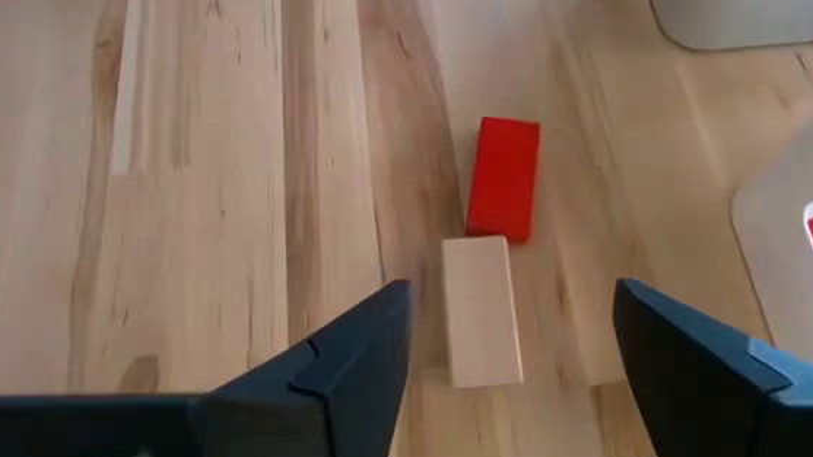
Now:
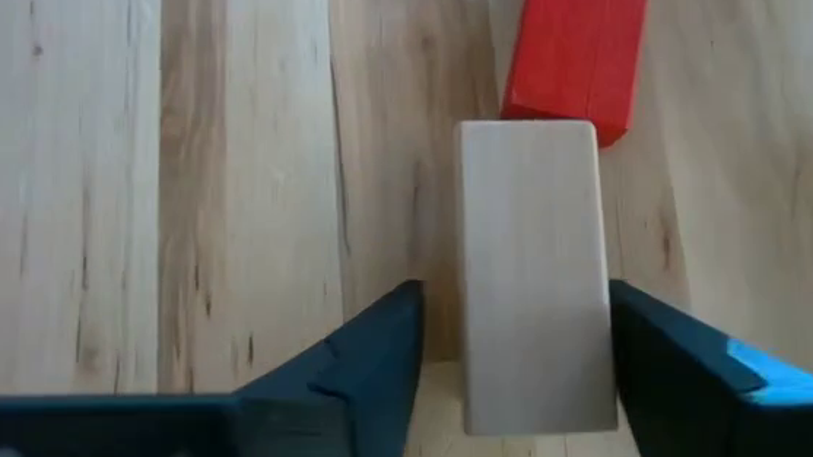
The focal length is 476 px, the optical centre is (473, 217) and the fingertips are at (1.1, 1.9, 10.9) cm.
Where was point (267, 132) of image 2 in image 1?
[342, 249]
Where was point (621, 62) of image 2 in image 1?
[524, 200]
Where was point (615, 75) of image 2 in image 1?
[521, 207]
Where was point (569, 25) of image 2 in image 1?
[497, 184]
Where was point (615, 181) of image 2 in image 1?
[529, 267]
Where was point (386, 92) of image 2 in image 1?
[404, 224]
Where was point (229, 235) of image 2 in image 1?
[324, 309]
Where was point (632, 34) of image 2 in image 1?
[529, 184]
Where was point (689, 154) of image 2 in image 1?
[570, 248]
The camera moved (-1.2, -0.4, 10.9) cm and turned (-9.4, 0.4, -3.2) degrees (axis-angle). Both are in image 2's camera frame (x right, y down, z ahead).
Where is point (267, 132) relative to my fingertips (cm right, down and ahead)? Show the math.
Same point in image 1: (342, 249)
Lens distortion: small
Without the rotation = (342, 249) rotated by (9.4, -0.4, 3.2) degrees = (339, 163)
Disparity in x = 339 - 267 = 72 px
Pixels from centre = 339 - 473 = -134 px
Depth = (focal length * move right - pixels from centre * move ahead) / disparity = (476 * (-1.2) - (-134) * 10.9) / 72 = (-571.2 - (-1460.6)) / 72 = 889.4 / 72 = 12.4 cm
Right of the camera = (x - centre x) * depth / focal length = (267 - 473) * 12.4 / 476 = -5.4 cm
Down from the camera = (y - centre y) * depth / focal length = (132 - 217) * 12.4 / 476 = -2.2 cm
From the fingertips = (right, down, depth) - fingertips = (-5.4, -2.2, 12.4) - (1.1, 1.9, 10.9) = (-6.5, -4.1, 1.5) cm
Between the fingers? no
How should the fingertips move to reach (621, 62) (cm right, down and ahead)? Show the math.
Same point in image 1: (524, 200)
Lens distortion: small
Without the rotation = (524, 200) rotated by (9.4, -0.4, 3.2) degrees = (525, 124)
Disparity in x = 525 - 621 = -96 px
Pixels from centre = 525 - 473 = 52 px
Depth = (focal length * move right - pixels from centre * move ahead) / disparity = (476 * (-1.2) - 52 * 10.9) / (-96) = (-571.2 - 566.8) / (-96) = -1138 / (-96) = 11.9 cm
Right of the camera = (x - centre x) * depth / focal length = (621 - 473) * 11.9 / 476 = 3.7 cm
Down from the camera = (y - centre y) * depth / focal length = (62 - 217) * 11.9 / 476 = -3.9 cm
From the fingertips = (right, down, depth) - fingertips = (3.7, -3.9, 11.9) - (1.1, 1.9, 10.9) = (2.6, -5.8, 1.0) cm
Between the fingers? no
